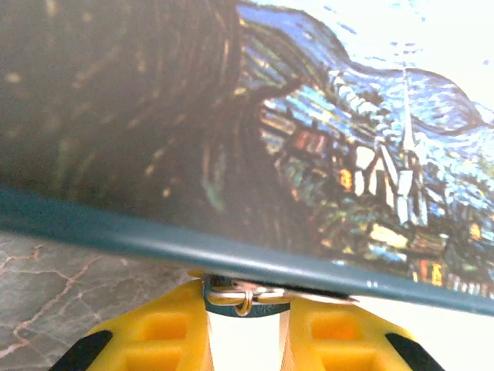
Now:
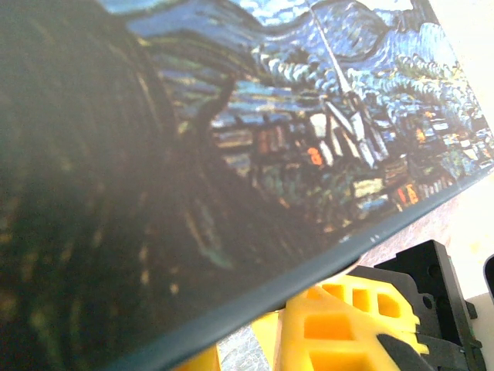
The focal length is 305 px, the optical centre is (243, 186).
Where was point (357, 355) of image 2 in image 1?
on the gripper
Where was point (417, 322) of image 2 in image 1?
out of view
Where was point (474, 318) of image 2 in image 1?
out of view
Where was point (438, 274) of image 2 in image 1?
out of view
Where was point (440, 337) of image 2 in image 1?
out of view
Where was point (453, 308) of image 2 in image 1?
out of view
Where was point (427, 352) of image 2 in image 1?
out of view
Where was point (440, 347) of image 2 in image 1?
out of view
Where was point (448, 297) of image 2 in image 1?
out of view
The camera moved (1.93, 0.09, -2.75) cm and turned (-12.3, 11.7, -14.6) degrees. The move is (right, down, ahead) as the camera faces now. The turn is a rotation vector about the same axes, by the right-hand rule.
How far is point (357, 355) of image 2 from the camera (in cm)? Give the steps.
Match in image 1: it moves with the camera, so can't triangulate
Estimated depth ≈ 5.7 cm
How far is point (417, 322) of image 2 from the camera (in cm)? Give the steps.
Match in image 1: out of view, so can't triangulate
Estimated depth ≈ 12.9 cm
